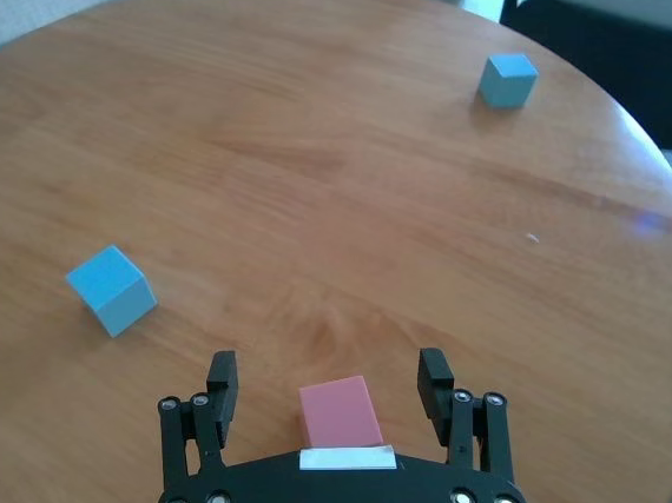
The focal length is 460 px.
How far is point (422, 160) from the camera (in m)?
0.34
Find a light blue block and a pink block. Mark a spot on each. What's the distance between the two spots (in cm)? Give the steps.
Light blue block: at (111, 289), depth ≈ 23.7 cm
Pink block: at (338, 415), depth ≈ 19.8 cm
Gap in the image plane ≈ 12.4 cm
Depth gap = 23.7 - 19.8 = 3.9 cm
Straight-line distance = √(gap in the image plane² + depth gap²) = √(12.4² + 3.9²) = 13.0 cm
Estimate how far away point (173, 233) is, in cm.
29.8
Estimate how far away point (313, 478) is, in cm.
10.1
